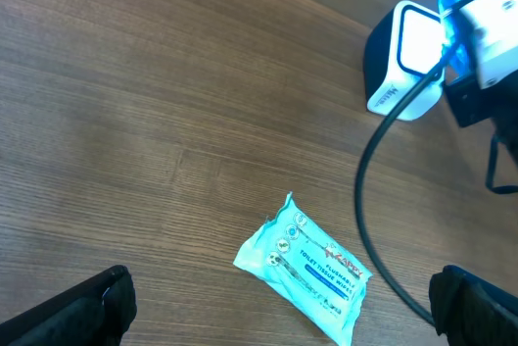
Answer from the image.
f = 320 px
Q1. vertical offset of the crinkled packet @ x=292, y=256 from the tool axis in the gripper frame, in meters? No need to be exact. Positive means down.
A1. 0.12

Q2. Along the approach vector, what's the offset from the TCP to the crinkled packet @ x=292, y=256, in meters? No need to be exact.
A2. 0.15

